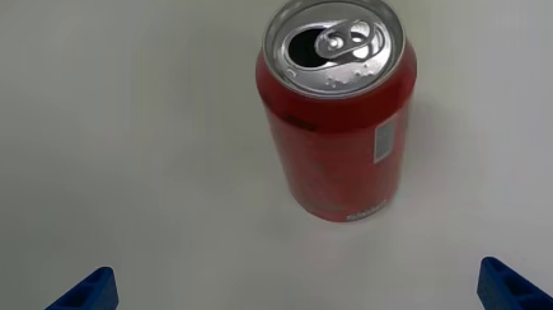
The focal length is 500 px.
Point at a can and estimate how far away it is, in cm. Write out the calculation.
Pixel: (336, 118)
Edge pixels: (265, 105), (408, 105)
Span in pixels = 408 - 265 = 143 px
Real span: about 5.5 cm
Depth = focal length * real span / span in pixels = 500 * 5.5 / 143 = 19.2 cm
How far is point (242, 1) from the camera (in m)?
0.375
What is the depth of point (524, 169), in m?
0.285
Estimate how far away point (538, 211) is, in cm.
27.3
